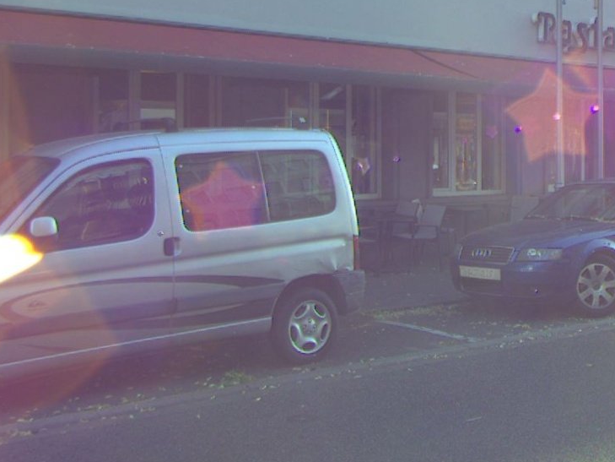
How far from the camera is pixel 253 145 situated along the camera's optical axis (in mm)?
6315

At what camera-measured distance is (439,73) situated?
10.4m

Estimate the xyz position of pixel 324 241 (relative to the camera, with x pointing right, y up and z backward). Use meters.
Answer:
(0.14, -0.08, -6.59)

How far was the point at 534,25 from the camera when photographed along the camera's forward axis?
13631 mm

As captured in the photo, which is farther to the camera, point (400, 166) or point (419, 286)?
point (400, 166)

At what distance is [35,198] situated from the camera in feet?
18.3

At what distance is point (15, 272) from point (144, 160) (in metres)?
1.07

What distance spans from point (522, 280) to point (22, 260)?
4681mm

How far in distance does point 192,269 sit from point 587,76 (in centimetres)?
858

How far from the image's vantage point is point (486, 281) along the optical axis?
27.3ft

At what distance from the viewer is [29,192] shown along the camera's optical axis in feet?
18.1

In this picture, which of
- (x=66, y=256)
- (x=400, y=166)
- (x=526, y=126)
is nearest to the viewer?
(x=66, y=256)

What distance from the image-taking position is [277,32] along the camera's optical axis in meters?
11.0

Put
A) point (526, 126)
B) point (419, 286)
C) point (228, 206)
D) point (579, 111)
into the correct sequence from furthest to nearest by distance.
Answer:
point (579, 111)
point (526, 126)
point (419, 286)
point (228, 206)

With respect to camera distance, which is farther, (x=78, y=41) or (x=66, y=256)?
(x=78, y=41)

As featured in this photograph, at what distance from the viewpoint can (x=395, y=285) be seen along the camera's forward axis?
9.78m

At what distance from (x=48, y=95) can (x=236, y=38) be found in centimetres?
220

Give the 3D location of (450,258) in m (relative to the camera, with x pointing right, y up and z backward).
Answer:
(1.50, -0.28, -8.69)

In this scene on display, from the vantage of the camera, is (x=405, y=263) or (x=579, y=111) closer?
(x=405, y=263)

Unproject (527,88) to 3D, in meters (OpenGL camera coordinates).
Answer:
(3.04, 1.88, -11.11)

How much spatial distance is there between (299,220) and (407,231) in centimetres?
482

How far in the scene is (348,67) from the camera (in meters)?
9.67

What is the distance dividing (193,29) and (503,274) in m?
4.74
